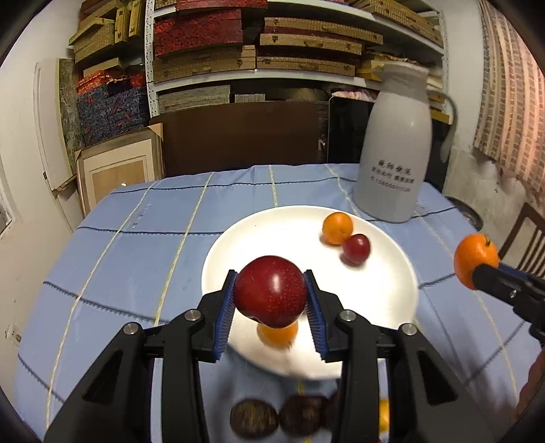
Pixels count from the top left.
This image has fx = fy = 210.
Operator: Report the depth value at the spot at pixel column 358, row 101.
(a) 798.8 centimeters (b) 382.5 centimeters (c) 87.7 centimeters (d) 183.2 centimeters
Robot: c
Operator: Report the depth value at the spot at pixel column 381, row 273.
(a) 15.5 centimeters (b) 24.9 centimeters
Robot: b
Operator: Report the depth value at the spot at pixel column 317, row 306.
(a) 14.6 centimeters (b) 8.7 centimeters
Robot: b
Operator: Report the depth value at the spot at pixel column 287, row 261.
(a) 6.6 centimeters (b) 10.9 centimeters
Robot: b
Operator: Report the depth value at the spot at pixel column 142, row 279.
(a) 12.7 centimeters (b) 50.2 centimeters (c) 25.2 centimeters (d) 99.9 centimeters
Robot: c
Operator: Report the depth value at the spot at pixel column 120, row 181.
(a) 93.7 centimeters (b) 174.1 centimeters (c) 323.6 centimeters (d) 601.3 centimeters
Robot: a
